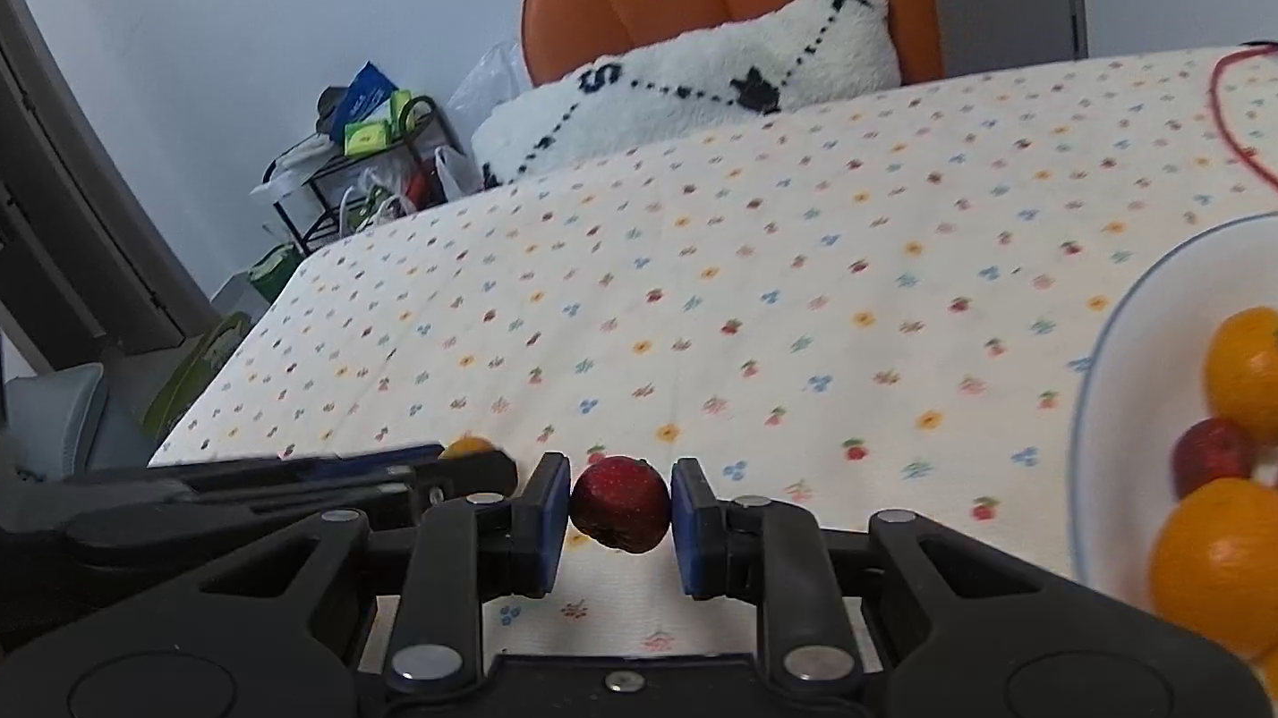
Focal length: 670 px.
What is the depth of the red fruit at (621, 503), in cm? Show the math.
True size ≈ 1.8 cm
Edges: (610, 546), (634, 459)
Size in the image = sqrt((634 - 610)^2 + (546 - 459)^2) = 90 px
Distance = focal length * true size / size in the image = 670 * 1.8 / 90 = 13.4 cm
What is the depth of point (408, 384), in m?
0.303
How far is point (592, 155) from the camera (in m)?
0.671
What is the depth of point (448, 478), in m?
0.185
